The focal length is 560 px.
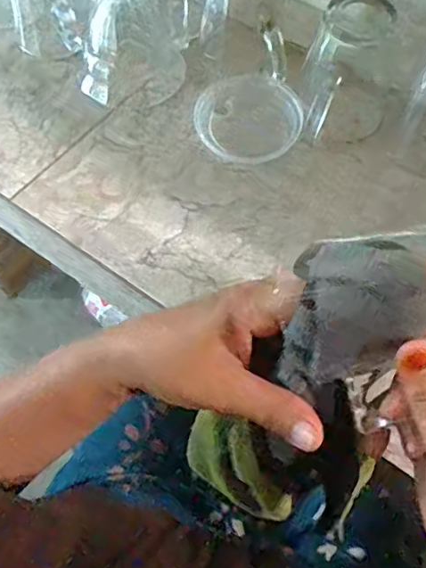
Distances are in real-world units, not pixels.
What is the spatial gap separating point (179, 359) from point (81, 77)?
32.0 centimetres

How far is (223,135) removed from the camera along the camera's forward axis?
465 mm

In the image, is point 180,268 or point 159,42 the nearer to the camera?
point 180,268

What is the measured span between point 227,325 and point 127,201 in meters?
0.184

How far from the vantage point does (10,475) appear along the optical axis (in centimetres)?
34.9

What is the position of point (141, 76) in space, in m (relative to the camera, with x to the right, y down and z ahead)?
(-0.065, -0.187, 0.488)

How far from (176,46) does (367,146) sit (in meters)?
0.196

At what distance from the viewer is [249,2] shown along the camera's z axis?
0.494 metres

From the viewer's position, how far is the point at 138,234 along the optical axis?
1.389 feet

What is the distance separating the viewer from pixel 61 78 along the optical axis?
0.499m

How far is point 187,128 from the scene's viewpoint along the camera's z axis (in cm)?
46.9

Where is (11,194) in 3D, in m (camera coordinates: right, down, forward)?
(-0.162, -0.072, 0.440)

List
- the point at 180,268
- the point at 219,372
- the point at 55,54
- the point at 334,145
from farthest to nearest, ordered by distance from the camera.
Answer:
1. the point at 55,54
2. the point at 334,145
3. the point at 180,268
4. the point at 219,372

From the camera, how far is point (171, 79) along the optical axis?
1.632 ft

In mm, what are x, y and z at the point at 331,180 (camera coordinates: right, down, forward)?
(98, -87, 459)

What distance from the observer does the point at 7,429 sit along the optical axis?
33.2cm

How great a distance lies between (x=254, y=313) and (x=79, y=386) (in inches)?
4.28

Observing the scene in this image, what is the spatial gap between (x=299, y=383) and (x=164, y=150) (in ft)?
0.847

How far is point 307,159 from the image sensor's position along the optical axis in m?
0.451

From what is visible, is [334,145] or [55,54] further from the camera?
[55,54]

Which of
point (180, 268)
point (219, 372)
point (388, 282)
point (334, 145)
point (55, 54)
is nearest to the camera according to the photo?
point (388, 282)

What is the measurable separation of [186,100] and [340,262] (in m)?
0.280

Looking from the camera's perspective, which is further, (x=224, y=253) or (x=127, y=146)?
(x=127, y=146)
